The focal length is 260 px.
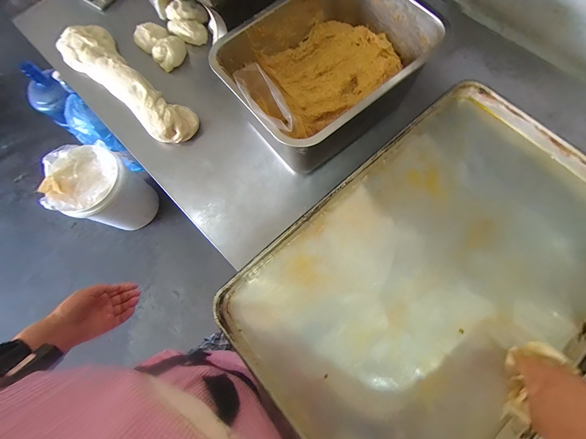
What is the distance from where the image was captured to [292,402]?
14.47 inches

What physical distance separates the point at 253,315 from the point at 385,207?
0.910 feet

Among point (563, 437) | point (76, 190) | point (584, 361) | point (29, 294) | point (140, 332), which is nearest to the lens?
point (563, 437)

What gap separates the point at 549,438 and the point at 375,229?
0.962 feet

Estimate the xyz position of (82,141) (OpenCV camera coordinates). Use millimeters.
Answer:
(-960, -355, 1205)

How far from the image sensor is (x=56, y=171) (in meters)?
1.048

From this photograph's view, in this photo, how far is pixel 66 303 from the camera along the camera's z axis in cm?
41.8

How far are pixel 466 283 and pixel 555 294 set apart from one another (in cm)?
12.9

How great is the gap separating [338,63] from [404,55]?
0.131 metres

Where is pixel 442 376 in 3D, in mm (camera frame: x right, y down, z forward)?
(210, 220, 372)

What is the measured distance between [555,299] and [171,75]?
0.864 m

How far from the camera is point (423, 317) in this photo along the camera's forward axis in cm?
39.4

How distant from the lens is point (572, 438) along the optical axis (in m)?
0.253

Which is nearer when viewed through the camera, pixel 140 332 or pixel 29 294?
pixel 140 332

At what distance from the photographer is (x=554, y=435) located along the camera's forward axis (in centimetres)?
26.5

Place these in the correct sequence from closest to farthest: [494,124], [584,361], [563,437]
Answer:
[563,437]
[584,361]
[494,124]

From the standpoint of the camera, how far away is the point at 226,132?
571mm

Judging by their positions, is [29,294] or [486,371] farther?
[29,294]

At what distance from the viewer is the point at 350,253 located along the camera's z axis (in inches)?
16.99

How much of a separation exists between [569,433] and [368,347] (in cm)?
20.6

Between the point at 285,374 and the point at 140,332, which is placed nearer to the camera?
the point at 285,374

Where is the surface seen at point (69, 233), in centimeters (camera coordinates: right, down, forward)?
(-116.4, 7.4, 138.1)

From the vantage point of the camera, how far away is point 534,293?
0.396 m
